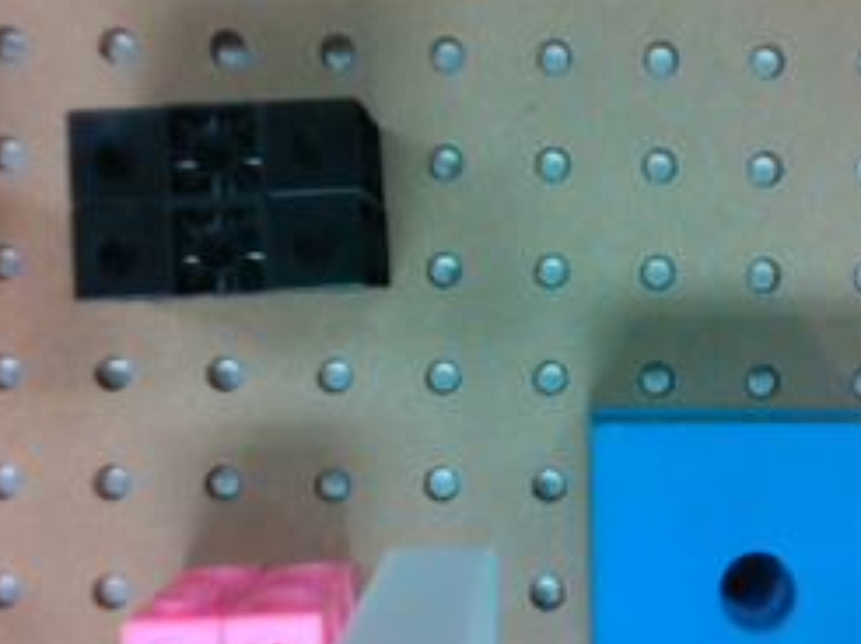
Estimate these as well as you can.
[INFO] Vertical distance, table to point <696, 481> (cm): 3.0
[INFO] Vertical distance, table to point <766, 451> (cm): 3.0
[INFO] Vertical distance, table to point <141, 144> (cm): 3.7
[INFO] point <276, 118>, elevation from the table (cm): 3.8
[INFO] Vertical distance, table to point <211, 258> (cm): 3.5
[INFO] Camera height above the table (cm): 24.6
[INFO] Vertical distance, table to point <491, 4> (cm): 0.0
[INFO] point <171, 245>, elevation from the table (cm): 3.7
